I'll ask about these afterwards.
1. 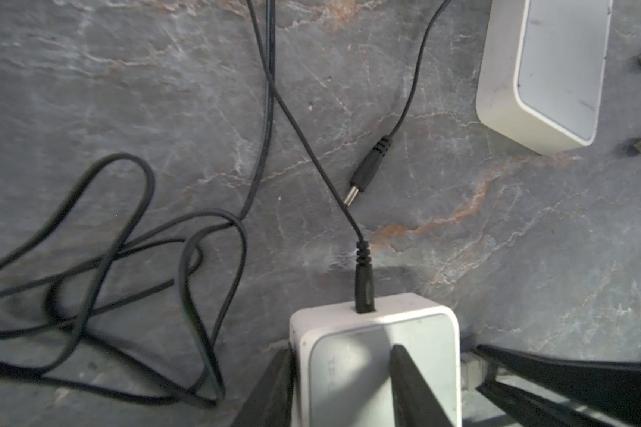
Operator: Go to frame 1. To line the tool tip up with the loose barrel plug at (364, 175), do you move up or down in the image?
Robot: Up
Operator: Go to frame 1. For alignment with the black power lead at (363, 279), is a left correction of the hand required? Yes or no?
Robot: No
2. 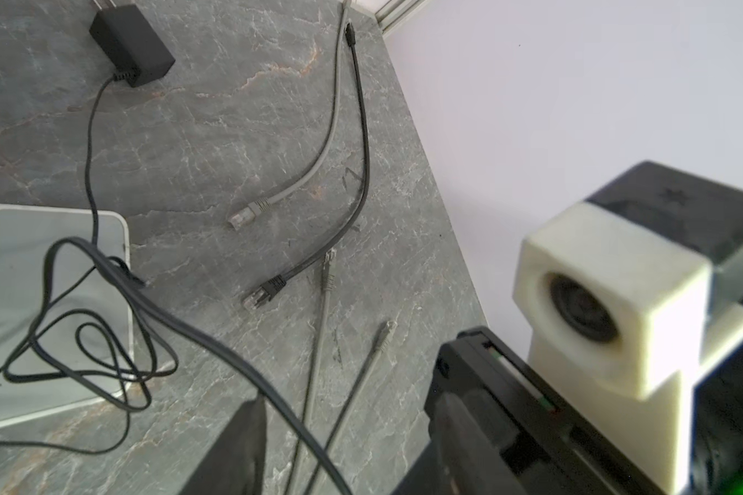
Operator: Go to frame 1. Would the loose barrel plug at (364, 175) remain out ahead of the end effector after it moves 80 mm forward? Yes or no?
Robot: No
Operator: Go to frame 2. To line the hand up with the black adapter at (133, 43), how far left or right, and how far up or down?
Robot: Left: 156 mm, then up: 65 mm
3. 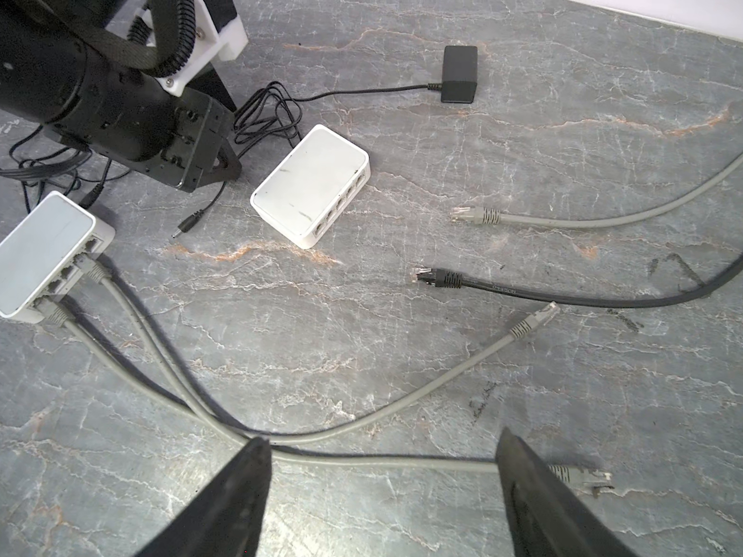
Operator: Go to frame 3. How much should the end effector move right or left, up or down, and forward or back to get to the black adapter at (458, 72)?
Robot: Right: 80 mm, then up: 113 mm, then forward: 315 mm
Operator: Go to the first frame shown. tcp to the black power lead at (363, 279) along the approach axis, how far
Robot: 20 mm
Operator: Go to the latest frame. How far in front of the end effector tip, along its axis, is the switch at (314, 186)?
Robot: 236 mm
